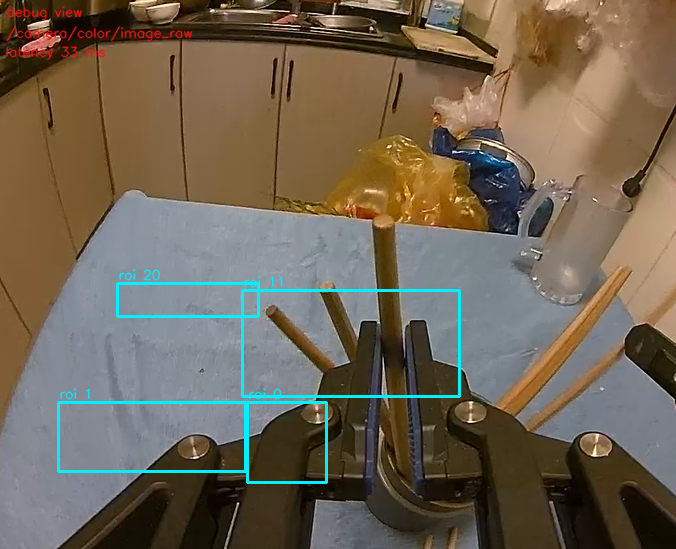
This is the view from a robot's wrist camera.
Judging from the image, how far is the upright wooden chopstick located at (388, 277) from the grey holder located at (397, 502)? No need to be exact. 18 cm.
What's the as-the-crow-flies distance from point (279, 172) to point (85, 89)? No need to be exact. 82 cm.
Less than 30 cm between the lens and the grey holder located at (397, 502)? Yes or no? Yes.
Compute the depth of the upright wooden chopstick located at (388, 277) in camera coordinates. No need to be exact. 10 cm.
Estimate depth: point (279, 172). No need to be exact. 147 cm.
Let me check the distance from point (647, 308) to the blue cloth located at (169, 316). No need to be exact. 71 cm.
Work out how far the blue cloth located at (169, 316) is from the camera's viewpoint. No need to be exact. 37 cm.
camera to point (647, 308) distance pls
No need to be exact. 54 cm.
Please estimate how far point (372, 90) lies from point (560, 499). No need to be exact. 136 cm.
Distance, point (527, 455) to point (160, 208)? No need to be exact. 52 cm.
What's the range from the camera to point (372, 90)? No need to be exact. 125 cm.
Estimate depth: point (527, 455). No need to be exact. 6 cm.
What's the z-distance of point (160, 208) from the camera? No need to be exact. 49 cm.
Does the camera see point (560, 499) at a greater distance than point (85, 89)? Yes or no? No.
